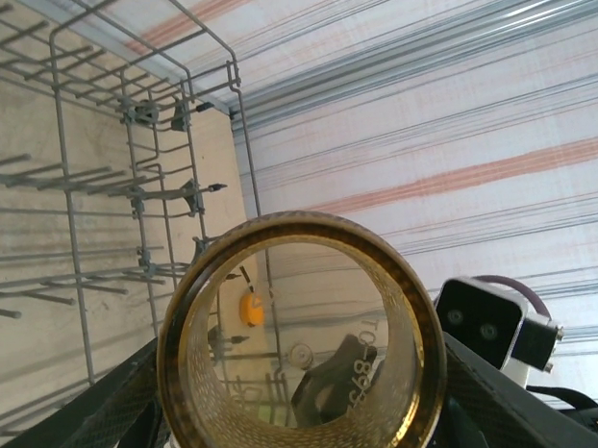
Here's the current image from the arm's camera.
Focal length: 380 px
Relative to the camera, the point at (x=48, y=115) sits at a depth of 0.387 meters.
The distance from the camera to the point at (x=83, y=192) is 0.408 meters.
The point at (x=455, y=324) and the point at (x=405, y=20) sit about 0.588 meters from each other.
The camera's distance to the point at (x=419, y=128) comes out to 0.718 meters.
Seen from the camera, of the point at (x=405, y=20) and the point at (x=455, y=324) the further one is the point at (x=405, y=20).
The point at (x=292, y=373) appears at a camera distance of 0.103 meters.
